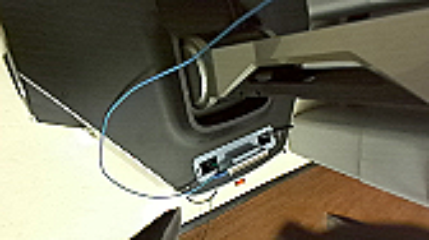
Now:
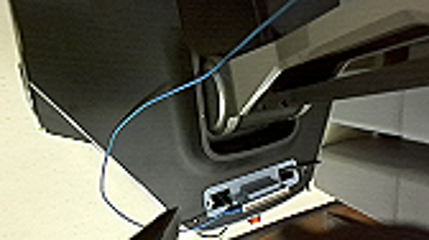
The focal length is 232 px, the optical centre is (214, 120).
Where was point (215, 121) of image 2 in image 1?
[198, 97]
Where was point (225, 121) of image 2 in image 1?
[208, 97]
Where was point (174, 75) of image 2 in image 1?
[157, 59]
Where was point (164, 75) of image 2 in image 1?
[147, 59]
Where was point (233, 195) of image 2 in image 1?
[219, 161]
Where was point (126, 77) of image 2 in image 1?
[112, 63]
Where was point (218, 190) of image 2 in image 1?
[205, 158]
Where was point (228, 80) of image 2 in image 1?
[209, 61]
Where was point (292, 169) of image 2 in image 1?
[269, 136]
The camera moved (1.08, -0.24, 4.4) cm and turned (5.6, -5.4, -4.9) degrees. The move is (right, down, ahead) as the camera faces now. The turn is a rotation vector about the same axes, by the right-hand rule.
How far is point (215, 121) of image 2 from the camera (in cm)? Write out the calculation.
Same point in image 1: (198, 97)
Lens distortion: small
Without the rotation = (198, 97) rotated by (-5.6, 5.4, 4.9) degrees = (221, 119)
Parallax in x = 221 - 215 = 6 px, too small to triangulate
Estimated depth ≈ 34.5 cm
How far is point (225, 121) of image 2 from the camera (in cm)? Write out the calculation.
Same point in image 1: (208, 97)
Lens distortion: small
Without the rotation = (208, 97) rotated by (-5.6, 5.4, 4.9) degrees = (231, 120)
Parallax in x = 231 - 225 = 6 px, too small to triangulate
Estimated depth ≈ 33.6 cm
